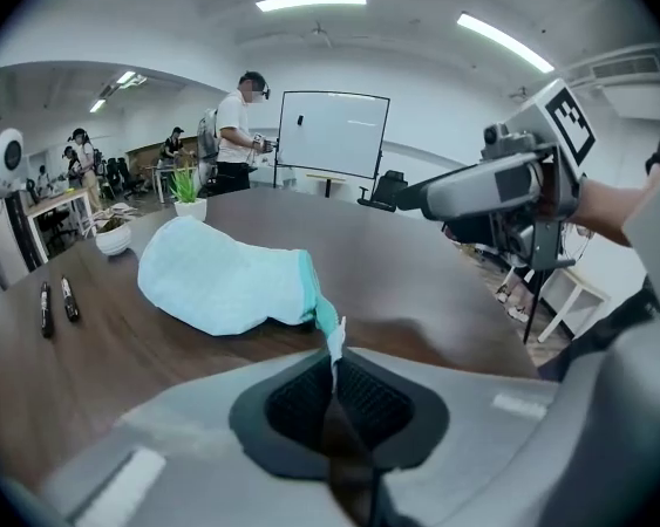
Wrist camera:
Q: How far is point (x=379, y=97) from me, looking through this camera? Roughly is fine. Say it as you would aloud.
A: one hundred thirty-four centimetres
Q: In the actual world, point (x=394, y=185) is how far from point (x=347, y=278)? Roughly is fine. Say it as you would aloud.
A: two hundred seventy-four centimetres
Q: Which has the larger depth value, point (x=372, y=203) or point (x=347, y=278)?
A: point (x=372, y=203)
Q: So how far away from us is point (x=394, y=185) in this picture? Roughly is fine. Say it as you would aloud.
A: two hundred forty-nine centimetres
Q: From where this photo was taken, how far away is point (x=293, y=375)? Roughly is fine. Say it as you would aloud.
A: seven centimetres
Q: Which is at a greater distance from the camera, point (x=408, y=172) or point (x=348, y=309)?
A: point (x=408, y=172)
